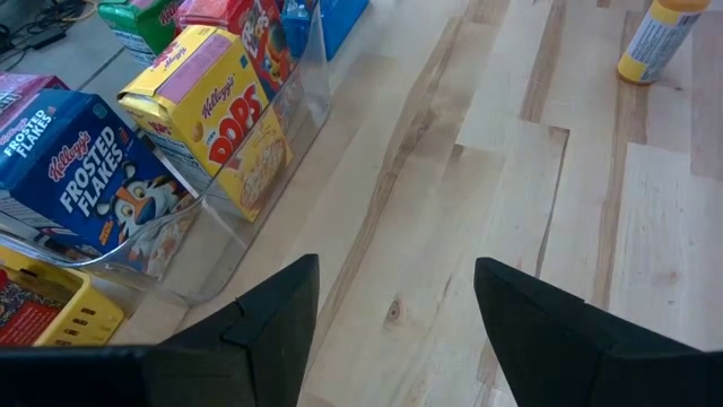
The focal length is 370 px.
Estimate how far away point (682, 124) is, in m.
0.297
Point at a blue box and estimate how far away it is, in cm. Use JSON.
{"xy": [88, 185], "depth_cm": 21.3}
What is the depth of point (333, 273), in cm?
26.9
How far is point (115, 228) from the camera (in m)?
0.233
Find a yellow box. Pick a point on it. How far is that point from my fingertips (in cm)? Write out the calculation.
Where the fingertips would meet: pixel (398, 271), depth ≈ 11.0 cm
Yellow box: pixel (194, 101), depth ≈ 20.7 cm
Forward = object depth - fingertip depth = 20.7 - 11.0 = 9.7 cm
Right of the fingertips ≈ -10.7 cm
Down from the fingertips ≈ -7.9 cm
Total distance = sqrt(forward^2 + right^2 + down^2) = sqrt(9.7^2 + (-10.7)^2 + (-7.9)^2) = 16.5 cm
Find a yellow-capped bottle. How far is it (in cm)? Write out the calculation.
Location: (667, 33)
Edges: (641, 22), (677, 47)
Apparent span = sqrt((677 - 641)^2 + (47 - 22)^2) = 44 px
Real span ≈ 3.4 cm
Depth = focal length * real span / apparent span = 370 * 3.4 / 44 = 28.6 cm
